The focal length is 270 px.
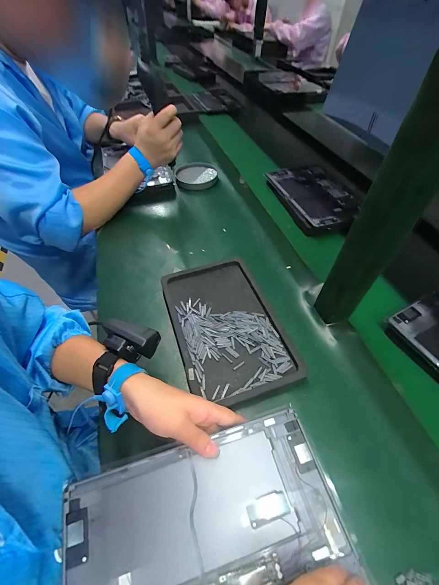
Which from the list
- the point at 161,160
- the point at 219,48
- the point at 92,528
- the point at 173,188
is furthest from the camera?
the point at 219,48

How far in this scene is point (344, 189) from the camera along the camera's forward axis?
0.68 m

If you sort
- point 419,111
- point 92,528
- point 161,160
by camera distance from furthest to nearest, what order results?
point 161,160 > point 92,528 > point 419,111

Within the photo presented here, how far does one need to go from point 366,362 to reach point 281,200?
0.42 metres

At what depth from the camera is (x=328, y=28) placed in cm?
156.0

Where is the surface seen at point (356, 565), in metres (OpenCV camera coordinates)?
(0.123, 0.243, 0.237)

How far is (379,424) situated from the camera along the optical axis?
1.110 ft

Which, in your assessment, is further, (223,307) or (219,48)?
(219,48)

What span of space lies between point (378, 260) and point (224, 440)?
279mm

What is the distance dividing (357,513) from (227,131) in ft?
3.33

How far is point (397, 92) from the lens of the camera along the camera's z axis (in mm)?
935

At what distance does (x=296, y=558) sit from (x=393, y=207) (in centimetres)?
35.6

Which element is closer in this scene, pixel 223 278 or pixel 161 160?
pixel 223 278

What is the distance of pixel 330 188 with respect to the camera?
671mm

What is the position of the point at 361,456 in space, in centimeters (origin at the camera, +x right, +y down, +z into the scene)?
(17.1, 19.7, 32.0)

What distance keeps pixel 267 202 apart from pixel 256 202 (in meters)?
0.04

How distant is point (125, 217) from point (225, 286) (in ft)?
1.15

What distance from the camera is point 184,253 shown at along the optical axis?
1.800ft

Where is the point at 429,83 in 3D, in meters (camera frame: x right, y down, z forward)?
(0.166, -0.165, 0.211)

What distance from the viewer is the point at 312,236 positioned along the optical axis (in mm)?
591

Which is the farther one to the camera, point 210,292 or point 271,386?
point 210,292

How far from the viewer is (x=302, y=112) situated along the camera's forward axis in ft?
3.71

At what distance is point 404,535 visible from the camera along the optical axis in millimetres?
274
